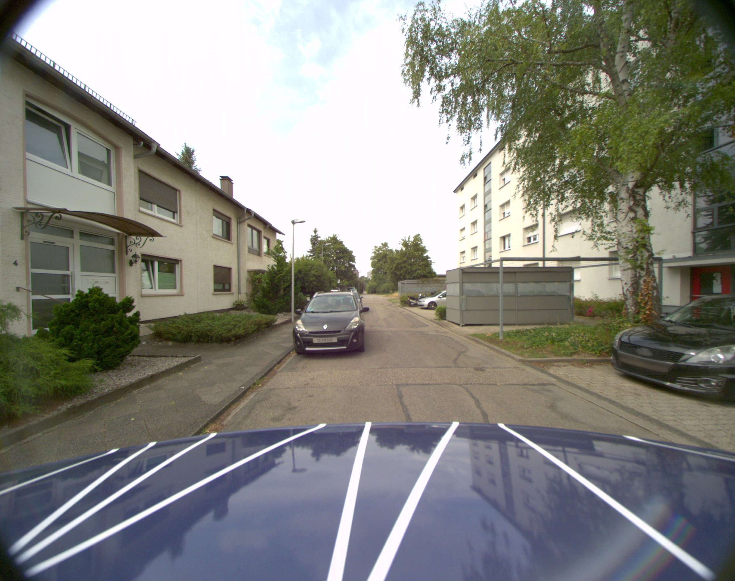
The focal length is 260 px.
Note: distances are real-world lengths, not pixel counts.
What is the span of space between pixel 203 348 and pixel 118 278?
3338mm

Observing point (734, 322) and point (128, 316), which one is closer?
point (128, 316)

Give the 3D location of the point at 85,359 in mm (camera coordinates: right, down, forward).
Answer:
(-4035, 943, 3680)

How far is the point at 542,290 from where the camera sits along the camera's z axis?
1001 centimetres

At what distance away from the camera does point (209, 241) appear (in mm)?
12231

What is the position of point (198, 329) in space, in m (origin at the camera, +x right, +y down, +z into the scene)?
(-4.46, 0.93, 6.77)

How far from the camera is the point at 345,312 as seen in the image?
25.7 feet

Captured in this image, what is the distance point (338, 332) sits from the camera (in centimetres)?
561

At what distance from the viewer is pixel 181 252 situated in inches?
406

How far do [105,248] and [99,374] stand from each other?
5.35 m

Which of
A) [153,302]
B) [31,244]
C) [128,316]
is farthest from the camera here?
[153,302]

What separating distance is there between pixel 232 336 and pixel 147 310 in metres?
4.47

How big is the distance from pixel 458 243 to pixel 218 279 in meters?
27.9

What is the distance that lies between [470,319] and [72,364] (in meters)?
10.3

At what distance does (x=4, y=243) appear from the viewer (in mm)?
4780

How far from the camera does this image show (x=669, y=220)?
1009 cm

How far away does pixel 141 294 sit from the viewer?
8.68 m

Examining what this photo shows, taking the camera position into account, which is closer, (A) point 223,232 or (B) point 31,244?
(B) point 31,244

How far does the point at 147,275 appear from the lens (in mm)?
9053

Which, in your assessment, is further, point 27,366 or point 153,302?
point 153,302

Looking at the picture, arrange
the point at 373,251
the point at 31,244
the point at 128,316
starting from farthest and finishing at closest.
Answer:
the point at 373,251, the point at 31,244, the point at 128,316

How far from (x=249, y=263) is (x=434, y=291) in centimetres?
1506

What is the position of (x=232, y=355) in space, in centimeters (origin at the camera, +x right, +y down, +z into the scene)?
(-332, 152, 628)
